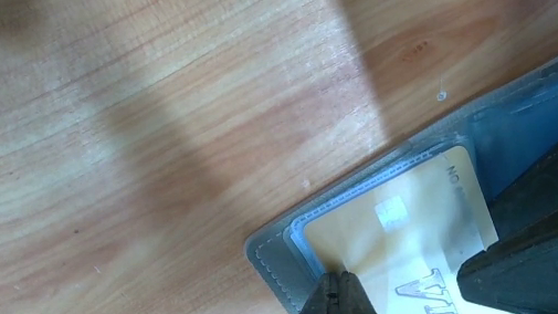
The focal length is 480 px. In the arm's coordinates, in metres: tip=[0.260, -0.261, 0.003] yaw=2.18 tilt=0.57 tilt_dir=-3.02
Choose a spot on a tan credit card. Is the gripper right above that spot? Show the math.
Tan credit card: at (400, 237)
Going straight down, the gripper lands at: (334, 275)
Offset right in the image ≈ 0.018 m
Offset up in the image ≈ 0.014 m
Image right, in the arm's axes = (cos(yaw), sin(yaw)) = (cos(2.18), sin(2.18)) = (-0.572, 0.820)
Image up, in the arm's axes = (-sin(yaw), cos(yaw)) = (-0.820, -0.572)
Move = offset right × image right + offset up × image up = 0.018 × (-0.572, 0.820) + 0.014 × (-0.820, -0.572) = (-0.022, 0.007) m
Target = tip + move = (0.260, -0.261) + (-0.022, 0.007) = (0.238, -0.254) m
Distance to move = √((-0.022)² + 0.007²) = 0.023 m
Lined up (within 0.02 m)? 0.023 ≥ 0.02, so no
